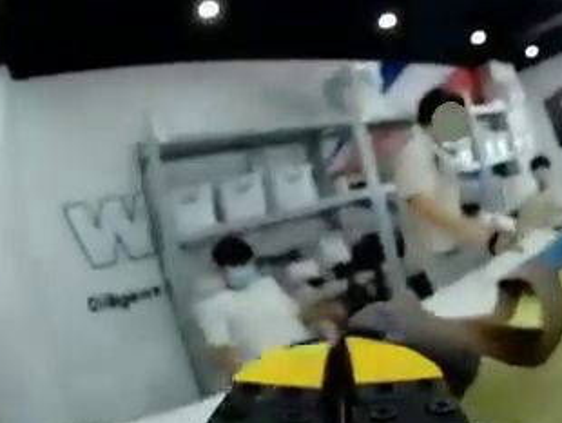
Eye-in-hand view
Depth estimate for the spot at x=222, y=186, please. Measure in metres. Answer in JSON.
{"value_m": 2.41}
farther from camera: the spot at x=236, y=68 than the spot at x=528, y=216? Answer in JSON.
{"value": true}
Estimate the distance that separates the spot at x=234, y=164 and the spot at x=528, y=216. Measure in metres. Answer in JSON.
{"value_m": 2.31}
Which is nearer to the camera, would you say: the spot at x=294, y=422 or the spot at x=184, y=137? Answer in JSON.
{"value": "spot at x=294, y=422"}
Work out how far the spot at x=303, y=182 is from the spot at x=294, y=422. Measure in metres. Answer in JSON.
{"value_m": 2.52}
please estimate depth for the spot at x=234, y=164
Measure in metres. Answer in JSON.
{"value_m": 3.03}
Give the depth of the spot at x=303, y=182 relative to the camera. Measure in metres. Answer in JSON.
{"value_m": 2.58}
